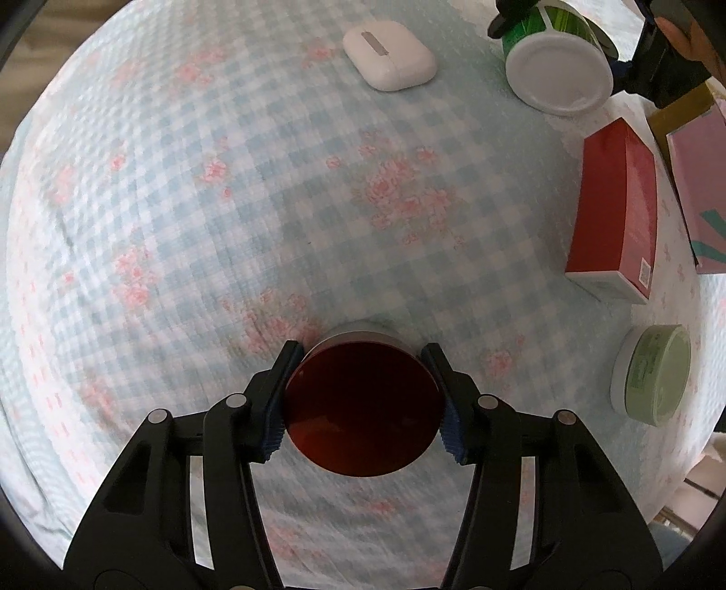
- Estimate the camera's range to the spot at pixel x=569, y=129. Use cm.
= 13.1
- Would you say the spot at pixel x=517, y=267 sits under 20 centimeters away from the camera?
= Yes.
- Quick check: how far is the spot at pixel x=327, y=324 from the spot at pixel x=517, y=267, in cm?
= 9.9
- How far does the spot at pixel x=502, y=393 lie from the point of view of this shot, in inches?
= 4.9
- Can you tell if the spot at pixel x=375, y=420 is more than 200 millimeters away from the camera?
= No.
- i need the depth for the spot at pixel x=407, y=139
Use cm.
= 13.1
